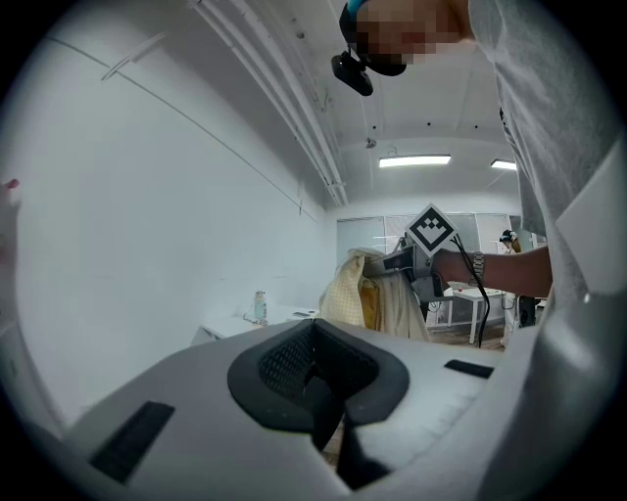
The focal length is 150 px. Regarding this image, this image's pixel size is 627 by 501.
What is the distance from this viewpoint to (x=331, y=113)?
210.8cm

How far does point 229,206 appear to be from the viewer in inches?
43.32

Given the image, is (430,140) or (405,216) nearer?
(430,140)

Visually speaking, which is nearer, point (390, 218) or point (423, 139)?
point (423, 139)

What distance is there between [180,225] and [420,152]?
4.088m

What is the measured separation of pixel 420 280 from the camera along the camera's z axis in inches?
9.12

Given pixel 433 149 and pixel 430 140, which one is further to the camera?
pixel 433 149

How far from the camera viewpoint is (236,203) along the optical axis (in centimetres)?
117.2

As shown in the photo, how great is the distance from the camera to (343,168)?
118.09 inches

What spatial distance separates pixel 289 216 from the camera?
2028 mm

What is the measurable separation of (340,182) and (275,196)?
1398mm

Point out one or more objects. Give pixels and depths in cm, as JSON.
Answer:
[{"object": "garment", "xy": [376, 298], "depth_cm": 27.8}]

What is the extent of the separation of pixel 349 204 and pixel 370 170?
1096 mm

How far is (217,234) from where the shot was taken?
0.987 m

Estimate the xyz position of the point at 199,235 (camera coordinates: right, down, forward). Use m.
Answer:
(-0.768, -0.078, 0.854)

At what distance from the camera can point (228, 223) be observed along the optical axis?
3.582 feet

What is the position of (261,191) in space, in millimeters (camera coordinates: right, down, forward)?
(-556, -601, 1485)

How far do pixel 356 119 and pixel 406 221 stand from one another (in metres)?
2.347
